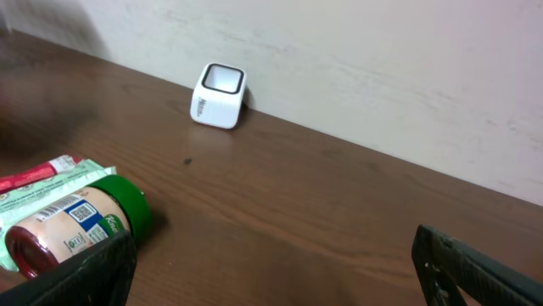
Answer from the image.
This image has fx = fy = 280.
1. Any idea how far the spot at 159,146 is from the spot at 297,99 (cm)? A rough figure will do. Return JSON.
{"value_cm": 30}
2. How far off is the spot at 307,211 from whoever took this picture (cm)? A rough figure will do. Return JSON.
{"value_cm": 37}
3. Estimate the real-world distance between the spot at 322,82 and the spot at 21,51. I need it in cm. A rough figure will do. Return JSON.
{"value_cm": 64}
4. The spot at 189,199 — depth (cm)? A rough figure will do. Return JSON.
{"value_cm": 34}
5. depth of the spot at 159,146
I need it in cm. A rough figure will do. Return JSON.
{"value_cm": 42}
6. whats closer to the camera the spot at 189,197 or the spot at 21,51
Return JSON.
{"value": "spot at 189,197"}
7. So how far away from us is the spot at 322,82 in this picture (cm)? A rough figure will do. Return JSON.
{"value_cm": 56}
